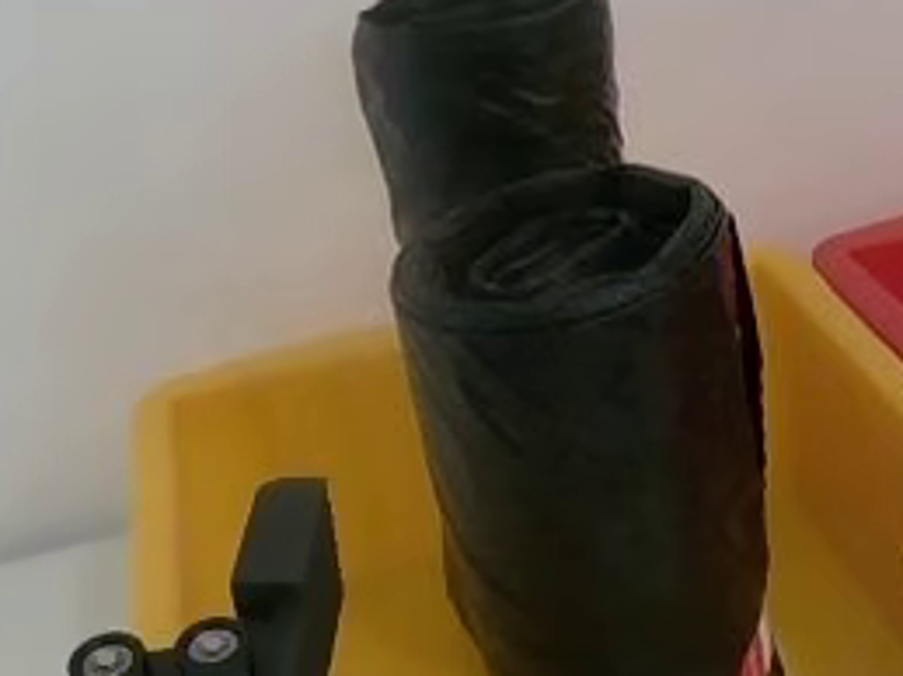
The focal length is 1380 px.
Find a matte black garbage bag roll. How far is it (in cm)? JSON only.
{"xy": [577, 311], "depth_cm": 16.2}
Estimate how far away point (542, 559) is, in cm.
18.4
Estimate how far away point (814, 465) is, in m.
0.385
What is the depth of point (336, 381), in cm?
37.5
